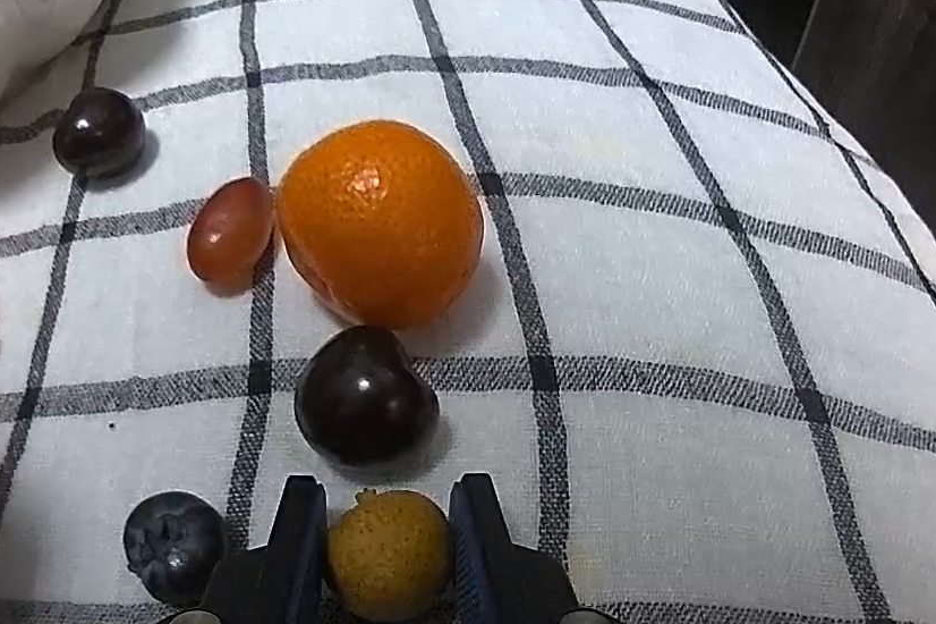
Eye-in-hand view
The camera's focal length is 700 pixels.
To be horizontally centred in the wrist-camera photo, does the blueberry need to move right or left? right
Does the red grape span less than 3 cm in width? yes
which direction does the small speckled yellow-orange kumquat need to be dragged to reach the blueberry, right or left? left
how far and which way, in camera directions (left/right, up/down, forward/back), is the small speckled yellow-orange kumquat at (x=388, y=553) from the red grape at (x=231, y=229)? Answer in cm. right by 3.7 cm, then down by 5.7 cm, then back by 5.5 cm
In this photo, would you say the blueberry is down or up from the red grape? down
